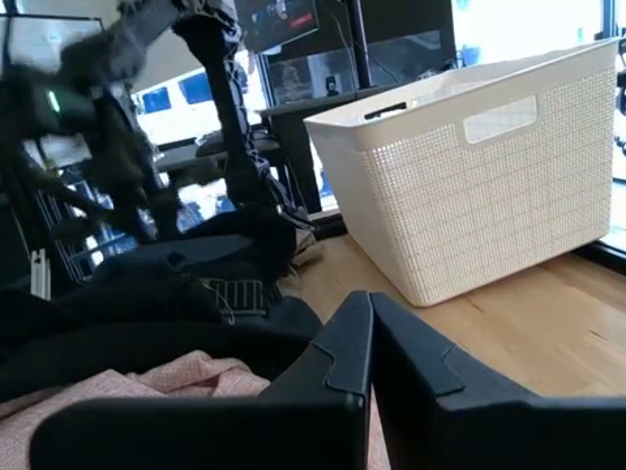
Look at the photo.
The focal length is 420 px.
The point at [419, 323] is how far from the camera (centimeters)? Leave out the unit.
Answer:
8
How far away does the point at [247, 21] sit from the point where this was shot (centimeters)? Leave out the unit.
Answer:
157
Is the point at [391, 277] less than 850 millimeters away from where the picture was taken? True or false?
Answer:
true
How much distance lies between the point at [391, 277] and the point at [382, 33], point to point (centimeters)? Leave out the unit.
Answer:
335
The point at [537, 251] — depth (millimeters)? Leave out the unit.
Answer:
451
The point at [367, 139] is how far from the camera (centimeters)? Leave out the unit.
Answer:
38
